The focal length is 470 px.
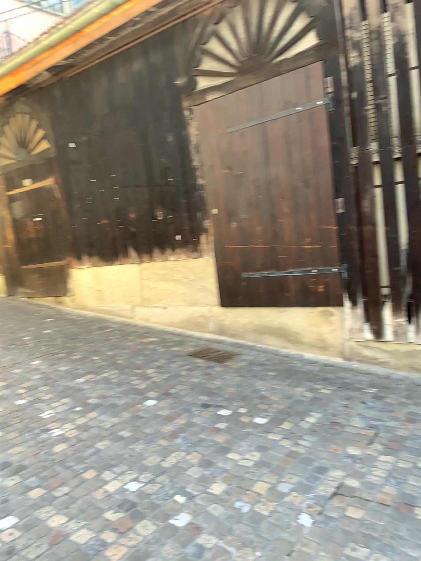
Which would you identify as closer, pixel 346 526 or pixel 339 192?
pixel 346 526

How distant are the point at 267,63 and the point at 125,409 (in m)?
3.58

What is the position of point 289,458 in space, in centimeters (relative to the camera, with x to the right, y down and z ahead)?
(49, 113, 294)

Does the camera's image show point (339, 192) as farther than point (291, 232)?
No

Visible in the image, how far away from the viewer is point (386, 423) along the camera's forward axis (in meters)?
3.34

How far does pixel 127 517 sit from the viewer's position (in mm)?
2406

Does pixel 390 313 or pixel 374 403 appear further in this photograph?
pixel 390 313

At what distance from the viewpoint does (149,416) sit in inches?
140

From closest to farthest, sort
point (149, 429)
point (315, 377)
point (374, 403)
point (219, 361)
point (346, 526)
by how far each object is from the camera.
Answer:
point (346, 526)
point (149, 429)
point (374, 403)
point (315, 377)
point (219, 361)

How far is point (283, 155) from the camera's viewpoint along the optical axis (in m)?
4.73

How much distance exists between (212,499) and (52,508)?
2.80 ft

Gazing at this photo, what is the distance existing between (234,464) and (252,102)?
359 centimetres

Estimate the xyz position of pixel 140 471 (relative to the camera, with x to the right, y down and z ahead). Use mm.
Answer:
(-430, 1165, 2828)

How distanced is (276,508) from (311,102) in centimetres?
357

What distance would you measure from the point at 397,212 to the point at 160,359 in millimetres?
2691

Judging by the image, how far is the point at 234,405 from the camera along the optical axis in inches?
147

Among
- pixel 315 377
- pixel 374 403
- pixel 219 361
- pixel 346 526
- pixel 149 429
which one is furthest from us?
pixel 219 361

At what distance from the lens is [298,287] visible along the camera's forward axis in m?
4.84

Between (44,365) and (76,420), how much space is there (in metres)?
1.38

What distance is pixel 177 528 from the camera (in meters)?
2.32

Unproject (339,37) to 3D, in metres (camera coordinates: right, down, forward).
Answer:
(1.16, -2.18, 4.21)

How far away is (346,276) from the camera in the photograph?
450 centimetres

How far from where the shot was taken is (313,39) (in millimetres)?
4379
